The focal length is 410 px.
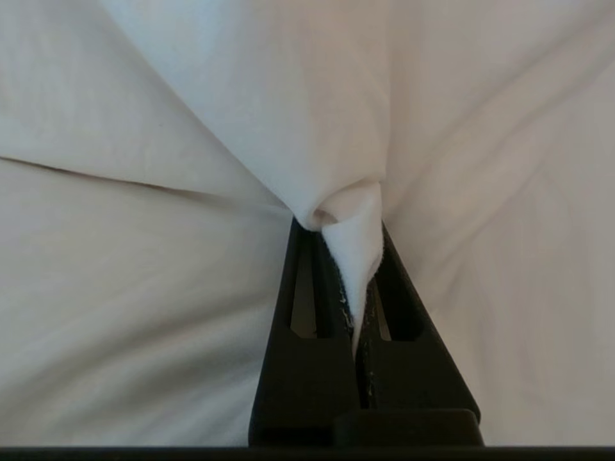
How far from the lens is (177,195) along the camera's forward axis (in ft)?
0.508

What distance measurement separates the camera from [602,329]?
186 mm

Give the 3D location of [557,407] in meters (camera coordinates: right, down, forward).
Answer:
(0.114, 0.080, 0.187)

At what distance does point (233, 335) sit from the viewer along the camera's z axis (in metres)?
0.148

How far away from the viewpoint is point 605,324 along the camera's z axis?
0.611 feet

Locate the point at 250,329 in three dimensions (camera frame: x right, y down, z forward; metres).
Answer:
(-0.020, 0.035, 0.148)

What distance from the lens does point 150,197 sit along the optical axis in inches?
6.02

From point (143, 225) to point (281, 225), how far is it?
5.0 centimetres

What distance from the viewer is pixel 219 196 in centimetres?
15.1

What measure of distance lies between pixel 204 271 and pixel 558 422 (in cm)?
17.2

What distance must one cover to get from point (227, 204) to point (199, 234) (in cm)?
1.5

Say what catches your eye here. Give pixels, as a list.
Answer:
- duvet (352, 249)

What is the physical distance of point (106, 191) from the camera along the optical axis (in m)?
0.152

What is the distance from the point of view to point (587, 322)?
7.32 inches

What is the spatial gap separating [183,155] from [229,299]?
2.07 inches
